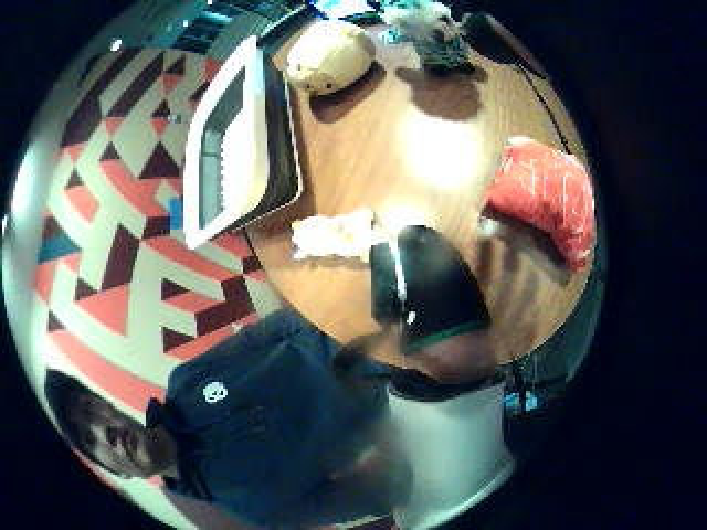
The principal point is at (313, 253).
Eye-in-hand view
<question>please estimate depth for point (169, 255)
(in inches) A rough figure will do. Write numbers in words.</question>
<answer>Sixty-four inches</answer>
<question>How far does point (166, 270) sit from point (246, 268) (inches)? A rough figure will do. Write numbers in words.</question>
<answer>Thirty-eight inches</answer>
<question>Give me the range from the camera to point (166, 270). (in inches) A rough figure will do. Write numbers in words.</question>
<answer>Fifty-eight inches</answer>
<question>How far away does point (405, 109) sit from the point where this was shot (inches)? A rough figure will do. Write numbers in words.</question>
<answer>Six inches</answer>
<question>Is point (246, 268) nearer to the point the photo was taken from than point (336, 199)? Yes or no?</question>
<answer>No</answer>
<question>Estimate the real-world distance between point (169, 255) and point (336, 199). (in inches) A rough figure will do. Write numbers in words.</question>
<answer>Eighty-seven inches</answer>
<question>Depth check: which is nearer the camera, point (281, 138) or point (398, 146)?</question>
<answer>Point (398, 146)</answer>
